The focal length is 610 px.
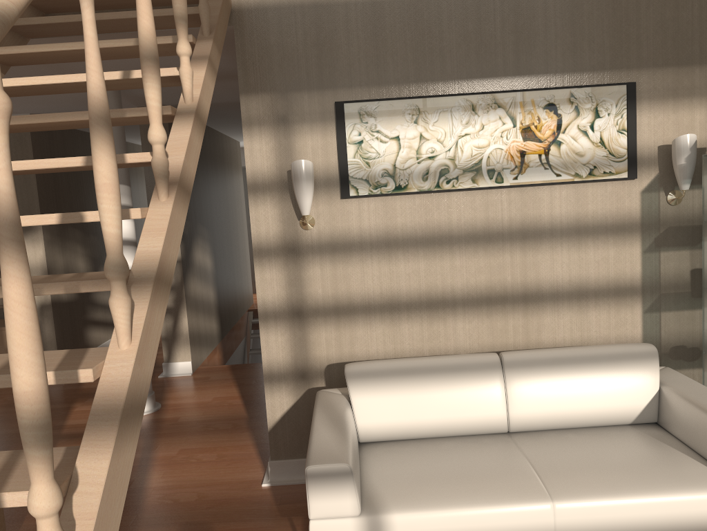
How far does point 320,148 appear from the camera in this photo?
3.14 meters

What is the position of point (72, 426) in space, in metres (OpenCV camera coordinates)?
(-2.03, 1.16, 4.43)

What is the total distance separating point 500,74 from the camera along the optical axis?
3112mm

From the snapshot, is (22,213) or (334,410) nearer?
(334,410)

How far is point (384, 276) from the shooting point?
3.22m

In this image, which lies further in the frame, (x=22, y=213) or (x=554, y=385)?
(x=22, y=213)

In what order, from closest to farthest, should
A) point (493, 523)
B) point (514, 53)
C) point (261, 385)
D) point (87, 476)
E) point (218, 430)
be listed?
point (87, 476), point (493, 523), point (514, 53), point (218, 430), point (261, 385)

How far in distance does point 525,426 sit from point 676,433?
2.06 feet

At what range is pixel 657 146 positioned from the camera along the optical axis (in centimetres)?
316

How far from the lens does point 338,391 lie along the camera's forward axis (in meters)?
2.99

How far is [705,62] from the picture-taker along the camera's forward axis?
3.12 meters

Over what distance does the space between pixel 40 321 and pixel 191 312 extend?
4.37ft

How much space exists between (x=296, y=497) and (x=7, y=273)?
2.49m

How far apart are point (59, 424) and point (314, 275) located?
258 cm

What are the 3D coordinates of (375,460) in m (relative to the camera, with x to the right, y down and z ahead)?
(0.10, 0.83, 2.61)

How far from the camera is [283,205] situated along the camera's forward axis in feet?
10.4

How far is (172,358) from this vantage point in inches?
219

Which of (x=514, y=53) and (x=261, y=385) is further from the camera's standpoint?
(x=261, y=385)

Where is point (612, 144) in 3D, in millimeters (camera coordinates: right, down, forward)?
(1332, -619, 3145)

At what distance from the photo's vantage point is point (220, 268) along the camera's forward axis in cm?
708

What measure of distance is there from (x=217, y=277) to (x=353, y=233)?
13.1ft

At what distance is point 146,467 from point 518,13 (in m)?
3.26

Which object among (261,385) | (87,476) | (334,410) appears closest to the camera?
(87,476)
